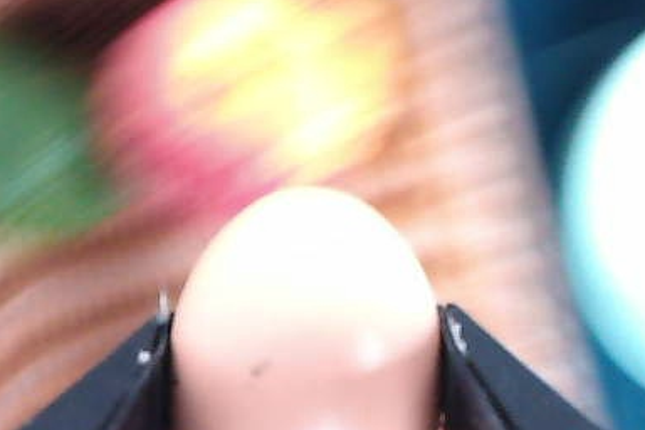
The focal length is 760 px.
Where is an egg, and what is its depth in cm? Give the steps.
Location: (308, 326)
Edges: (173, 368), (436, 372)
Apparent size = √((436 - 173)² + (372 - 368)²) = 263 px
Real size ≈ 3.9 cm
Depth = focal length · real size / apparent size = 760 · 3.9 / 263 = 11.3 cm
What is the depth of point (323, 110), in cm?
21.3
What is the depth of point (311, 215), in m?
0.116
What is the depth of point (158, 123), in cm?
20.1
